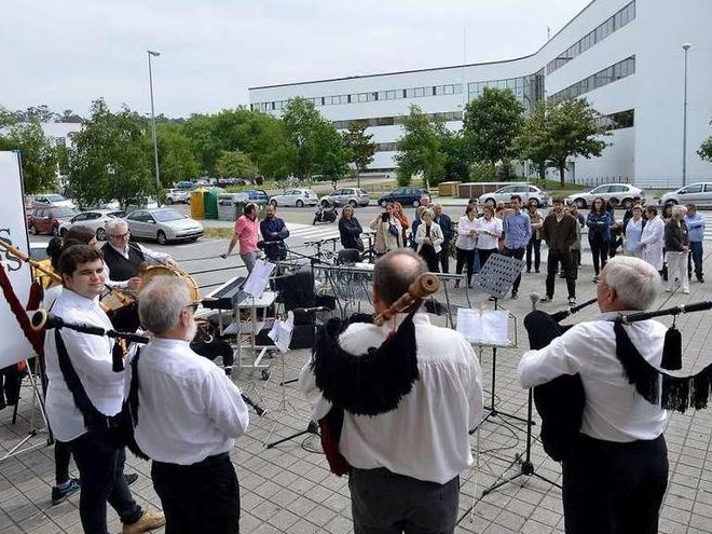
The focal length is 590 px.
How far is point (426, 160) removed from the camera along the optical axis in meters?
50.6

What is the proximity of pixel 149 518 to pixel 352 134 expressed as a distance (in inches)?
2274

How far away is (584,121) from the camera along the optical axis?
41.4 meters

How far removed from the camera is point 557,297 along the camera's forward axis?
36.8 ft

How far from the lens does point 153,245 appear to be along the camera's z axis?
24.2 metres

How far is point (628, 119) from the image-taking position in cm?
4353

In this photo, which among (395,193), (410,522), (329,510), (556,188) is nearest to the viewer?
(410,522)

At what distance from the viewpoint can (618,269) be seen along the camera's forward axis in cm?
262

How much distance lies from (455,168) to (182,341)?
53.9 meters

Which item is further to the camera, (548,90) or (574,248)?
(548,90)

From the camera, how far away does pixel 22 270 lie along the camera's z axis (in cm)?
479

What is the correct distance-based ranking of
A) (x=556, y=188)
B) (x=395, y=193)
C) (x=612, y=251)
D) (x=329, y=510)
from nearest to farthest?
(x=329, y=510)
(x=612, y=251)
(x=395, y=193)
(x=556, y=188)

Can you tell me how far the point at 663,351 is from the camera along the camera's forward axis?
8.11ft

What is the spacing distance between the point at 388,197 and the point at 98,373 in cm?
3646

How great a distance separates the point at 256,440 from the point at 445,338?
141 inches

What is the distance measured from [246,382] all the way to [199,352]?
237 cm

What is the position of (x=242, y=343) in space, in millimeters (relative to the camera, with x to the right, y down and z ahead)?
(-1570, 1056, 8141)

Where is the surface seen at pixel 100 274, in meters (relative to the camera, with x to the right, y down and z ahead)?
(-1.56, 0.05, 3.61)

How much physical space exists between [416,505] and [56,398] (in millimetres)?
2314

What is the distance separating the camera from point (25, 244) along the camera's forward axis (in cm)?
484

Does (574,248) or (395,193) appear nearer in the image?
(574,248)

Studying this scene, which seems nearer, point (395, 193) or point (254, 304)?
point (254, 304)

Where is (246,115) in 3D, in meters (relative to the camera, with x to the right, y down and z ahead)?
(-14.02, -19.34, 75.56)
